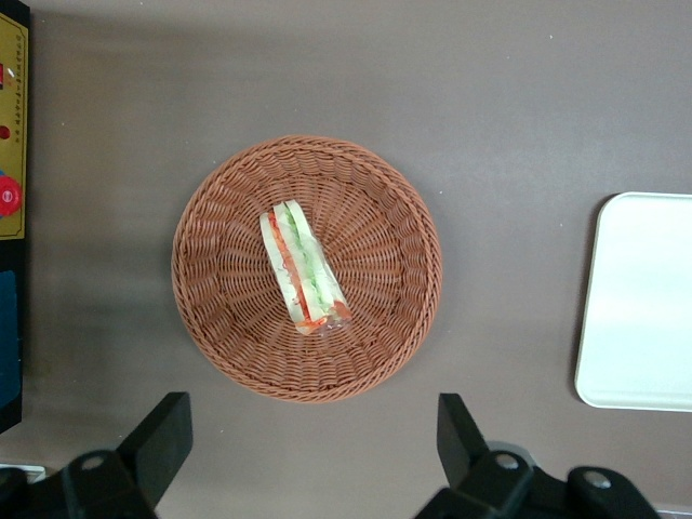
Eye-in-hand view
[INFO] the sandwich near (301, 271) distance from lens: 407mm.
[INFO] camera range to the spot at pixel (173, 437): 133mm.
[INFO] estimated depth of the spot at pixel (439, 44): 462mm.
[INFO] the basket near (378, 207) distance from lens: 478mm.
[INFO] lens-to-spot at pixel (425, 493) distance: 549mm.
